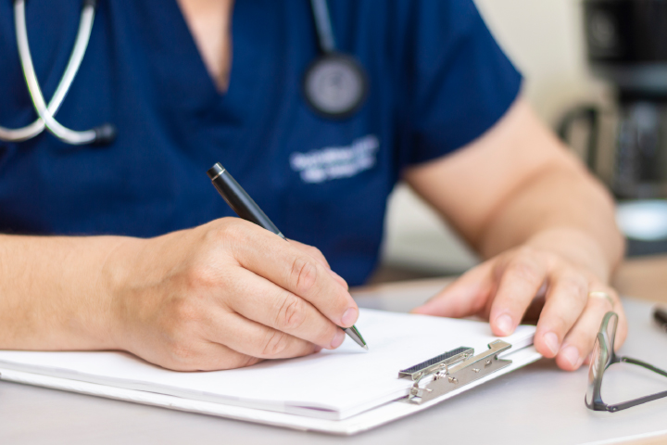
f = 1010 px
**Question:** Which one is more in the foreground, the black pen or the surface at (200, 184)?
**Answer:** black pen

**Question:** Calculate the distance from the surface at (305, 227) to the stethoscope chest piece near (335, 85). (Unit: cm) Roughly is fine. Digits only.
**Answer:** 11

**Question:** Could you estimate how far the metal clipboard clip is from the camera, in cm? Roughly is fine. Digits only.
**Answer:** 51

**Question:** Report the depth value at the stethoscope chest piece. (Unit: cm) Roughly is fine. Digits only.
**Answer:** 77

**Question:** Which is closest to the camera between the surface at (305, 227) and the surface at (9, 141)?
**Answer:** surface at (9, 141)

